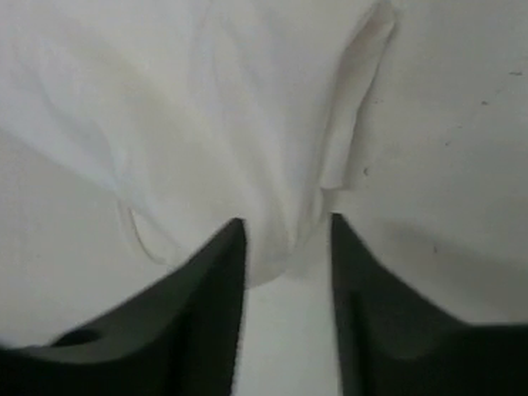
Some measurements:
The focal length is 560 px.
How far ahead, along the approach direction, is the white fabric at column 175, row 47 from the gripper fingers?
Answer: 3.4 inches
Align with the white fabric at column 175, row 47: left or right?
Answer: Left
